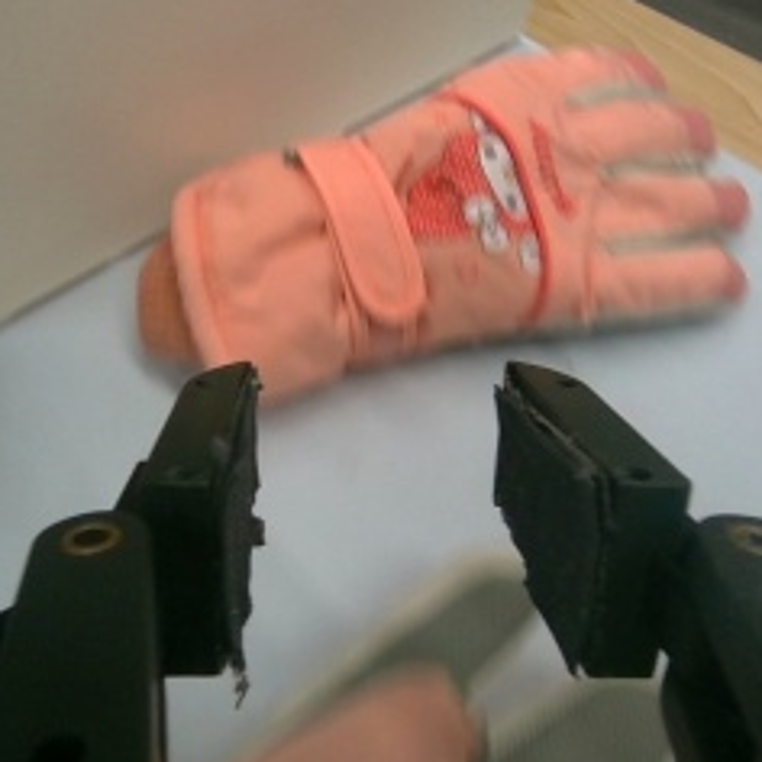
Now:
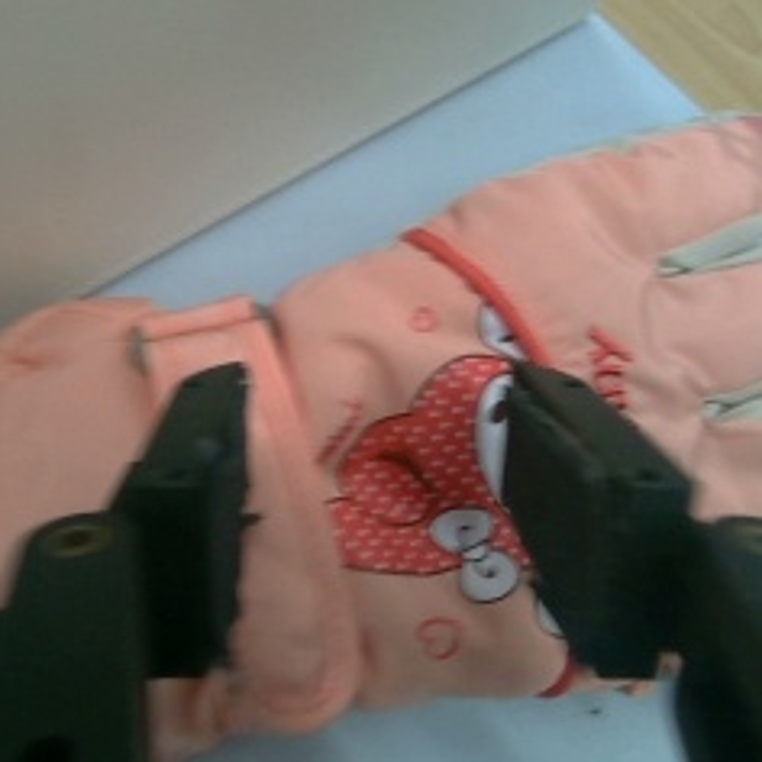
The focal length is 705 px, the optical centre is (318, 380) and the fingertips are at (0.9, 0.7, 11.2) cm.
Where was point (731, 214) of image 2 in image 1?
[601, 81]
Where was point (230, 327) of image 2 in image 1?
[340, 145]
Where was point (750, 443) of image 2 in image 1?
[631, 194]
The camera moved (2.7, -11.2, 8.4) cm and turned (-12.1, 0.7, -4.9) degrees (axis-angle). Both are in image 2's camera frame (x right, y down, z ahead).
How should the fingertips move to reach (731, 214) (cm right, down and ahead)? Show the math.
Same point in image 1: (601, 81)
Lens distortion: small
With the camera's turn undone = (601, 81) rotated by (12.1, -0.7, 4.9) degrees = (658, -83)
Shift in y = -83 - 214 = -297 px
Pixels from centre = -83 - 380 = -463 px
Depth = (focal length × move down - pixels from centre × move ahead) / shift = (705 × (-11.2) - (-463) × 8.4) / (-297) = (-7896 - (-3889.2)) / (-297) = -4006.8 / (-297) = 13.5 cm
Right of the camera = (x - centre x) × depth / focal length = (731 - 318) × 13.5 / 705 = 7.9 cm
Down from the camera = (y - centre y) × depth / focal length = (214 - 380) × 13.5 / 705 = -3.2 cm
Offset = (right, down, depth) - fingertips = (7.9, -3.2, 13.5) - (0.9, 0.7, 11.2) = (7.0, -3.9, 2.3) cm
Would the fingertips close on that exact spot? no
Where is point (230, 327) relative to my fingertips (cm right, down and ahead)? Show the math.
Same point in image 1: (340, 145)
Lens distortion: small
With the camera's turn undone = (340, 145) rotated by (12.1, -0.7, 4.9) degrees = (362, -33)
Shift in y = -33 - 327 = -360 px
Pixels from centre = -33 - 380 = -413 px
Depth = (focal length × move down - pixels from centre × move ahead) / shift = (705 × (-11.2) - (-413) × 8.4) / (-360) = (-7896 - (-3469.2)) / (-360) = -4426.8 / (-360) = 12.3 cm
Right of the camera = (x - centre x) × depth / focal length = (230 - 318) × 12.3 / 705 = -1.5 cm
Down from the camera = (y - centre y) × depth / focal length = (327 - 380) × 12.3 / 705 = -0.9 cm
Offset = (right, down, depth) - fingertips = (-1.5, -0.9, 12.3) - (0.9, 0.7, 11.2) = (-2.4, -1.6, 1.1) cm
Would the fingertips close on that exact spot? no
